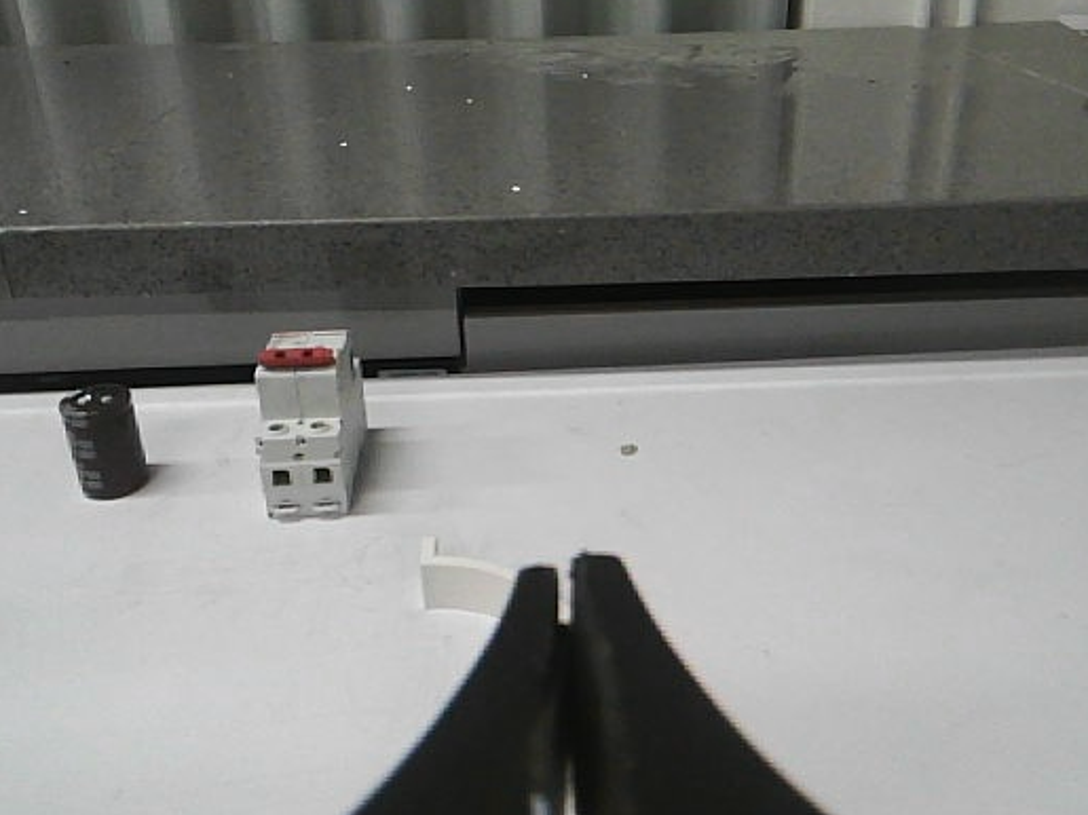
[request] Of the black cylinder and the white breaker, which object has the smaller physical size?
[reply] black cylinder
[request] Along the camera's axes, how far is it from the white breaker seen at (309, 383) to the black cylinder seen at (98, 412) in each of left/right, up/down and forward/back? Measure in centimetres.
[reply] left by 9.4 / down by 1.3 / forward by 0.5
